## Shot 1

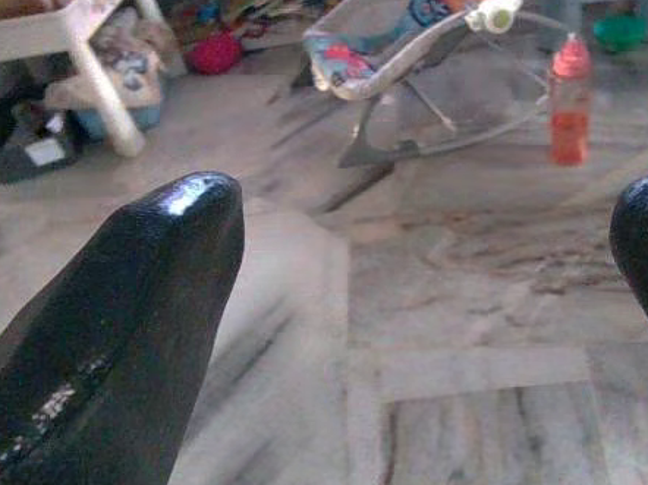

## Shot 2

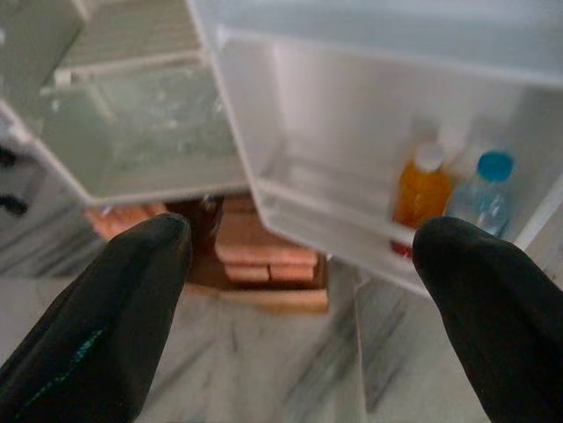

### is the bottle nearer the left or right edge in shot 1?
right

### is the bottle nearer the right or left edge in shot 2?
right

